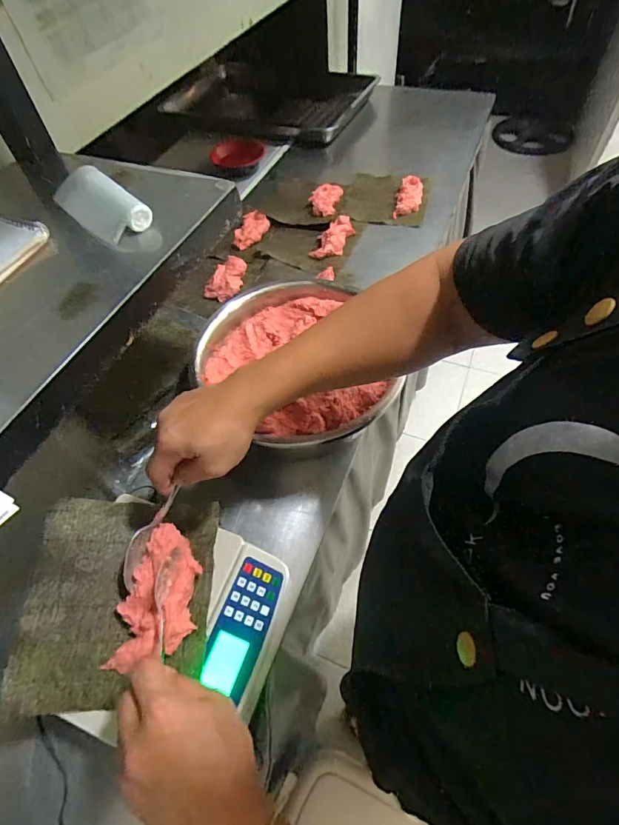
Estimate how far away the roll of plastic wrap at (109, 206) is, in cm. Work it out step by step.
Edge pixels: (67, 176), (141, 233)
True size ≈ 9.9 cm
Apparent size = √((141 - 67)² + (233 - 176)²) = 93 px
Focal length ≈ 410 px
Distance = focal length · true size / apparent size = 410 · 9.9 / 93 = 43.6 cm
